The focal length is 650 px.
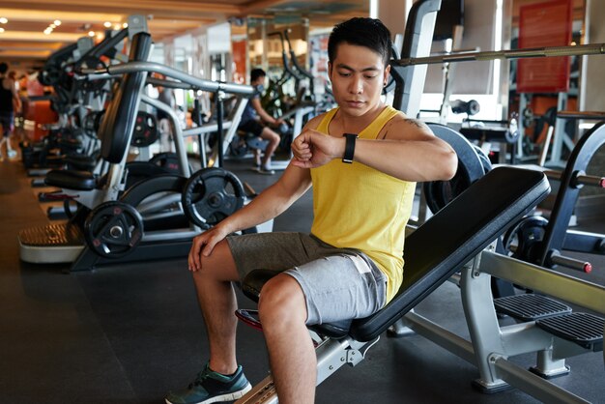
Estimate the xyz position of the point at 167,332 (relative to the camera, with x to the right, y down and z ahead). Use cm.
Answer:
(-53, 51, 255)

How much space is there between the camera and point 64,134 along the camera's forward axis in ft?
24.6

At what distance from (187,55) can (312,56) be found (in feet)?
19.7

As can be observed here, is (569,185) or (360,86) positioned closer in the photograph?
(360,86)

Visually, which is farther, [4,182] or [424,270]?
[4,182]

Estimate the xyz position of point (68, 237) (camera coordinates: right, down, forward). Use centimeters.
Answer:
(-134, 20, 370)

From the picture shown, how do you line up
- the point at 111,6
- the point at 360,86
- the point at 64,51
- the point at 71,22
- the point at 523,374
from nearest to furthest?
the point at 360,86
the point at 523,374
the point at 64,51
the point at 111,6
the point at 71,22

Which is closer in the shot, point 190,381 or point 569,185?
point 190,381

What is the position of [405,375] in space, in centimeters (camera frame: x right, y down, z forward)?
(34, 57, 212)

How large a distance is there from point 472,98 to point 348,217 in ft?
12.7

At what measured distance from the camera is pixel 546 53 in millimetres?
1713

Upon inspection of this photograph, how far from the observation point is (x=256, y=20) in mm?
11570

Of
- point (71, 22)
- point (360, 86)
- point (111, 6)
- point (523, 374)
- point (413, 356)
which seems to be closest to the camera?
point (360, 86)

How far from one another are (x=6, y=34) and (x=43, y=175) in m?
10.0

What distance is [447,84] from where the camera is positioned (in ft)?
12.2

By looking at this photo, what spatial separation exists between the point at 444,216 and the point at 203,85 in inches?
85.2

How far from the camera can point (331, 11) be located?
413 inches

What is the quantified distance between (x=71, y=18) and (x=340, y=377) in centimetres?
1221

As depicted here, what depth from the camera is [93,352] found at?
235 centimetres

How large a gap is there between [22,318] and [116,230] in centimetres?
69

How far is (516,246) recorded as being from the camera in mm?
2746

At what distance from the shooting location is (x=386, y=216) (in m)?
1.53

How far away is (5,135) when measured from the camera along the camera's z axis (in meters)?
9.27
